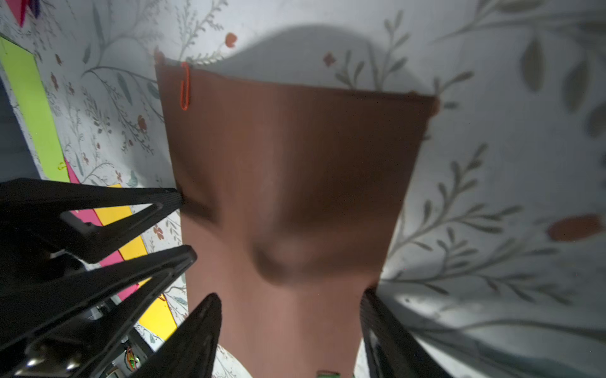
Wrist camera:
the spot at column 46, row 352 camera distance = 9.5 cm
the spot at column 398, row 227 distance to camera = 7.7 cm
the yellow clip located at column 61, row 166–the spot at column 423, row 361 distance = 45.2 cm
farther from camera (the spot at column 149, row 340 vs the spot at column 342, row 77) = The spot at column 149, row 340
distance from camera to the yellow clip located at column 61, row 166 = 30.6 cm
